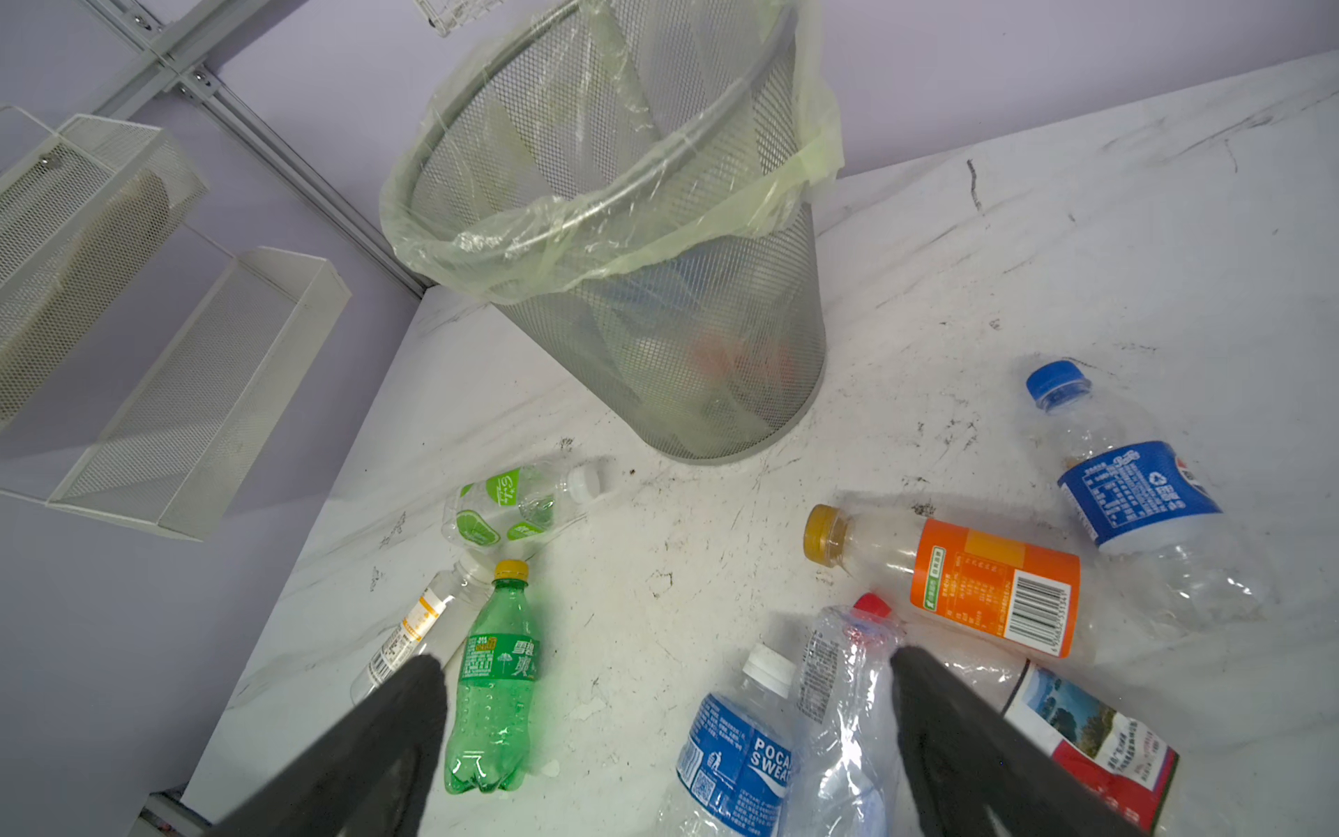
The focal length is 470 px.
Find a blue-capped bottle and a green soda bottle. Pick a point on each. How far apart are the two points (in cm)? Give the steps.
Blue-capped bottle: pixel (1183, 562), depth ≈ 24.0 cm
Green soda bottle: pixel (490, 734), depth ≈ 35.2 cm
Gap across the image ≈ 42.4 cm
Depth gap = 35.2 − 24.0 = 11.2 cm
Straight-line distance = √(gap across the image² + depth gap²) = √(42.4² + 11.2²) = 43.9 cm
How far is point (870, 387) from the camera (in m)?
0.412
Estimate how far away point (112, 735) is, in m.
0.512
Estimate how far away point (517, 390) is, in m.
0.609
